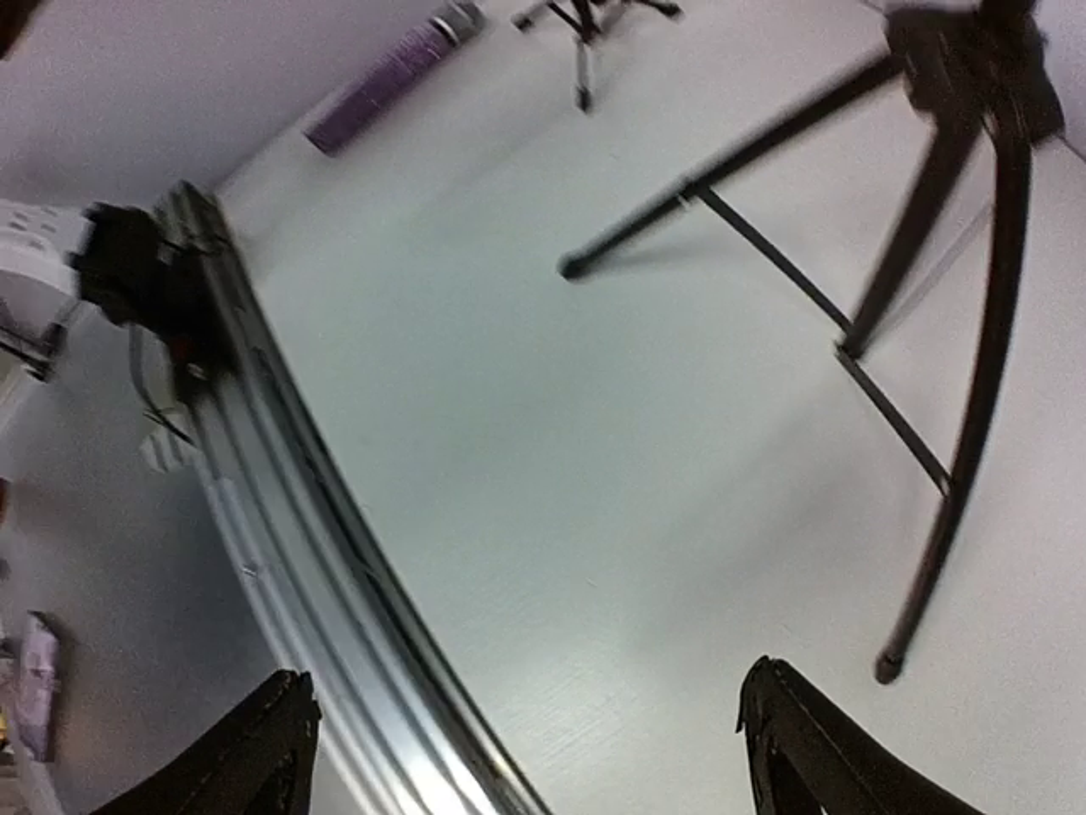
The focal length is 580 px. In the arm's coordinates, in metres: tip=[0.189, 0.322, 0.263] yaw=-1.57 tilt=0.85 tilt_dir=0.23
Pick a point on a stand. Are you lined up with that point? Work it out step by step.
Stand: pixel (971, 67)
Where the gripper would land if lowered straight down: (640, 638)
Error right in the image ≈ 0.153 m
Error up in the image ≈ 0.169 m
Image right, in the arm's axes = (cos(yaw), sin(yaw)) = (cos(-1.57), sin(-1.57)) = (0.001, -1.000)
Image up, in the arm's axes = (-sin(yaw), cos(yaw)) = (1.000, 0.001)
Move = error right * image right + error up * image up = 0.153 * (0.001, -1.000) + 0.169 * (1.000, 0.001) = (0.169, -0.153) m
New position = tip + move = (0.189, 0.322) + (0.169, -0.153) = (0.358, 0.169) m
Distance to move = sqrt(0.169^2 + (-0.153)^2) = 0.228 m
Lined up (within 0.02 m)? 0.228 >= 0.02, so no
